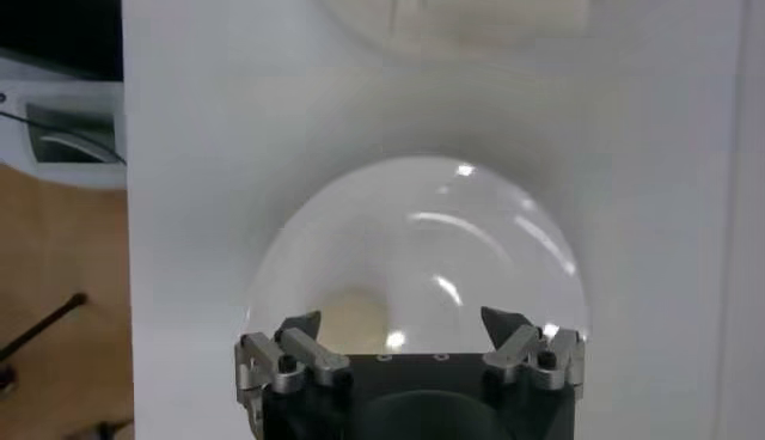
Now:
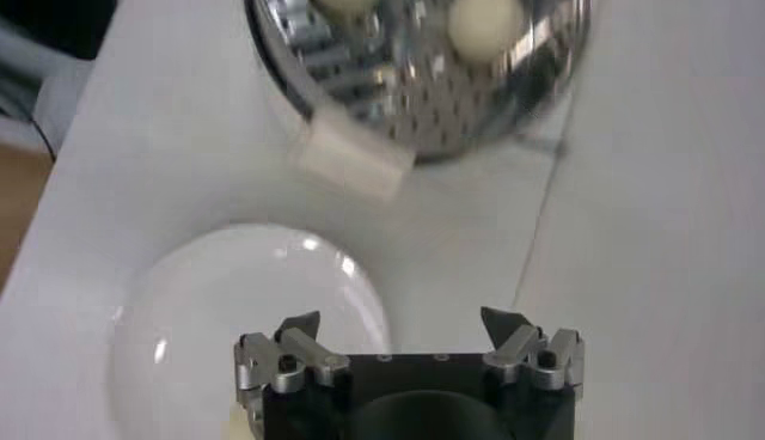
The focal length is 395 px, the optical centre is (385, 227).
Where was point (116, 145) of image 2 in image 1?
[180, 128]
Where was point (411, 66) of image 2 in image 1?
out of view
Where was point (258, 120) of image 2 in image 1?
[326, 39]
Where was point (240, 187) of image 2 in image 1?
[332, 131]
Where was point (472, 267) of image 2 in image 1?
[660, 143]
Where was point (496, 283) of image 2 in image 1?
[701, 156]
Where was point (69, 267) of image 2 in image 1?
[183, 281]
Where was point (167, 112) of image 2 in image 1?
[221, 69]
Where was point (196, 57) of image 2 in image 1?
out of view
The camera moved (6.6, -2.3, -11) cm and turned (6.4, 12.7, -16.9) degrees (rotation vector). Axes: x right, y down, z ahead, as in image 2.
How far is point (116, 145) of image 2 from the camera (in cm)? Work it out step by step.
In image 1: (180, 128)
Lens distortion: small
Corrected for the turn = (180, 128) rotated by (-6.4, -12.7, 16.9) degrees = (101, 88)
Shift in y = 88 - 145 = -57 px
Pixels from centre = 88 - 227 = -139 px
Depth = (focal length × move down - pixels from centre × move ahead) / shift = (395 × (-2.3) - (-139) × (-11)) / (-57) = (-908.5 - 1529) / (-57) = -2437.5 / (-57) = 42.8 cm
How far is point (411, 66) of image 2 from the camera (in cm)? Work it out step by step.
In image 1: out of view, so can't triangulate
Depth ≈ 37.2 cm
